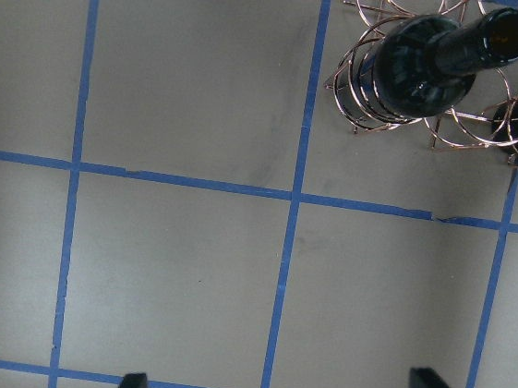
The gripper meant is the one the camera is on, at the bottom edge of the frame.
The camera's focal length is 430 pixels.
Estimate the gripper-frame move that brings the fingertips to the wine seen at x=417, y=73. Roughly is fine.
11 cm to the right / 15 cm up / 14 cm forward

